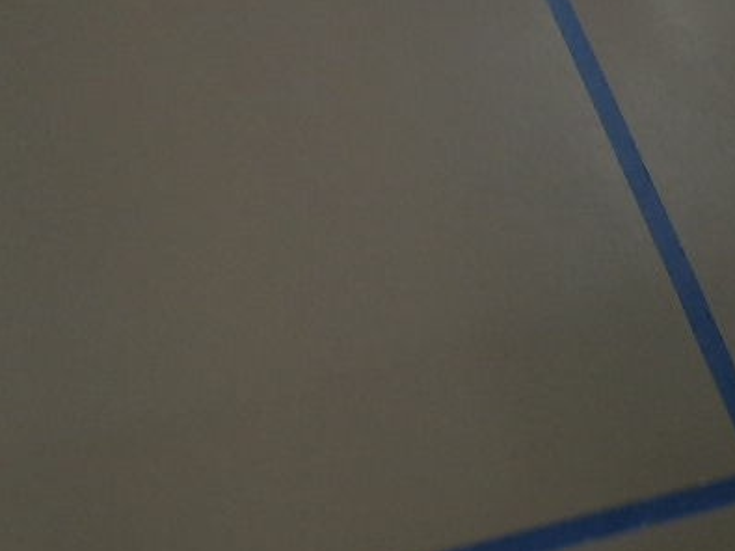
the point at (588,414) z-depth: 32.0 cm.
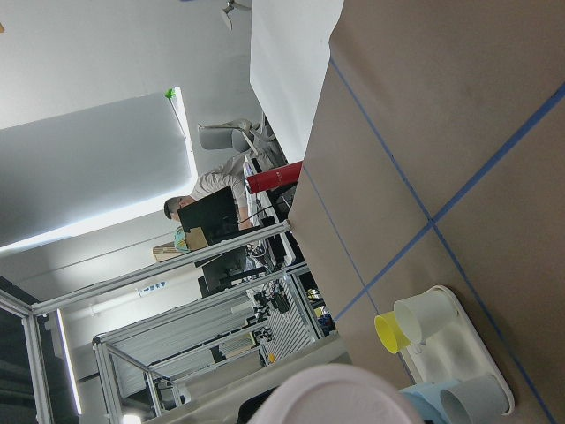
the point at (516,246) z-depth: 52.7 cm.
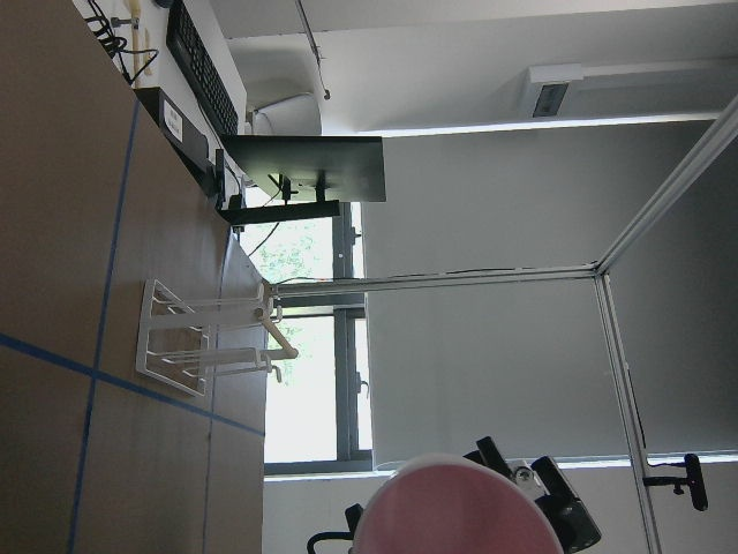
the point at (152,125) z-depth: 81.7 cm.
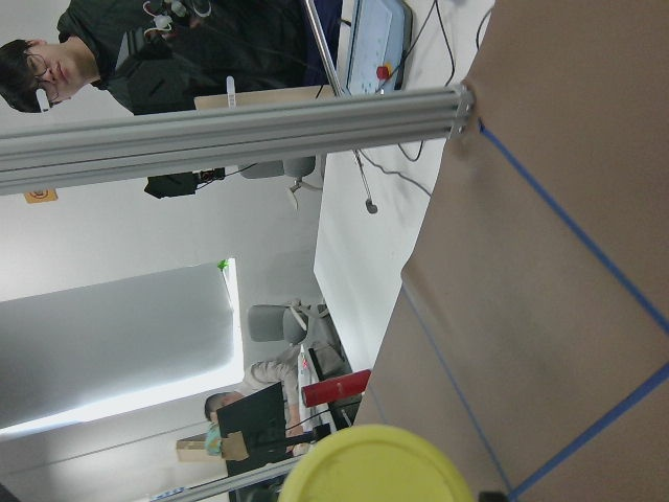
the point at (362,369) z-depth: 160.5 cm.
